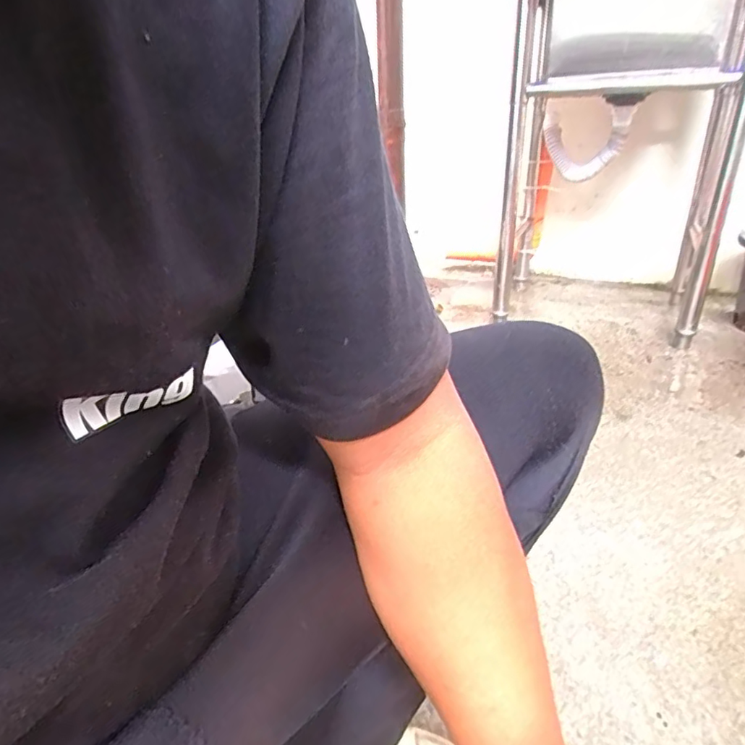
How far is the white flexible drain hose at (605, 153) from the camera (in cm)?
132.1
